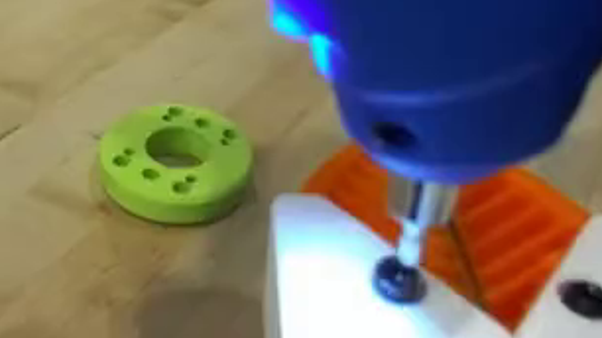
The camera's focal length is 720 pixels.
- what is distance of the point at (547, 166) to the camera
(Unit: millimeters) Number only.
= 492
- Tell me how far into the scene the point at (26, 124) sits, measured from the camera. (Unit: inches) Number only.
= 16.8
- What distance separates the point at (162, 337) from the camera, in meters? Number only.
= 0.332
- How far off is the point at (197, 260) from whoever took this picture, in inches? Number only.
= 14.6
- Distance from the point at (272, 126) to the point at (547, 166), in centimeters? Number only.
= 18.5
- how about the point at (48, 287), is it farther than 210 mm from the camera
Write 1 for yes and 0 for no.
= 1
